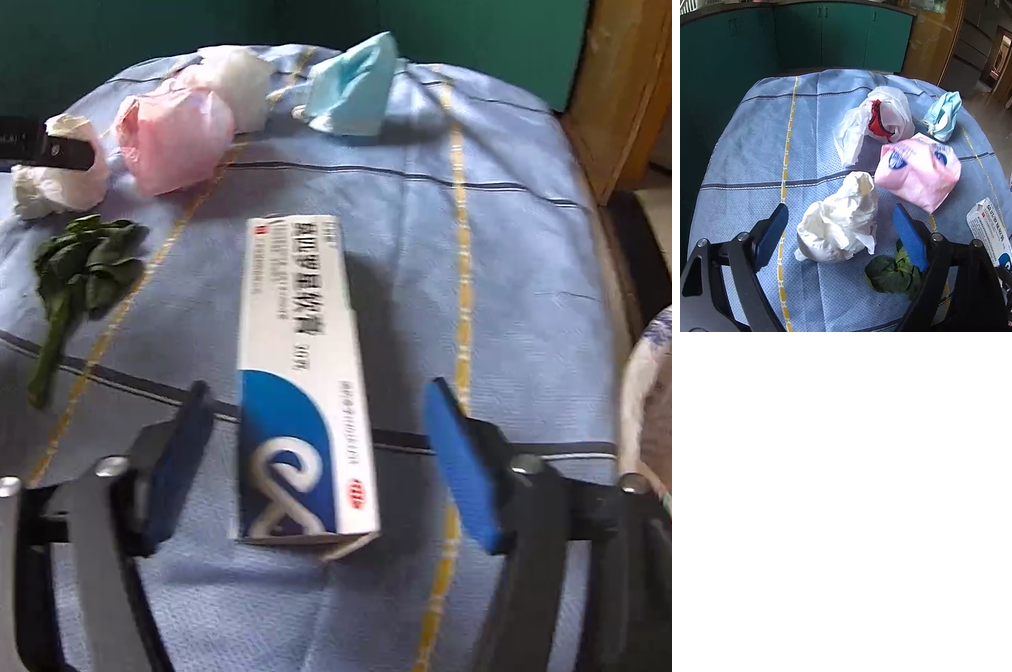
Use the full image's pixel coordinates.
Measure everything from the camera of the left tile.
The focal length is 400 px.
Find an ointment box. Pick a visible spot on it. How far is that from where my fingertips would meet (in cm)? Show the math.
Where the fingertips would meet: at (326, 396), depth ≈ 12.9 cm
Ointment box: at (301, 375), depth ≈ 12.9 cm
Ahead = object depth - fingertip depth = 12.9 - 12.9 = 0.0 cm
Right of the fingertips ≈ -0.8 cm
Down from the fingertips ≈ -0.7 cm
Total distance = sqrt(ahead^2 + right^2 + down^2) = sqrt(0.0^2 + (-0.8)^2 + (-0.7)^2) = 1.1 cm
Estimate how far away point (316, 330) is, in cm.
14.1
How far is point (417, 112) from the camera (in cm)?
30.5
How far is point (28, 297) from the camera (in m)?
0.186
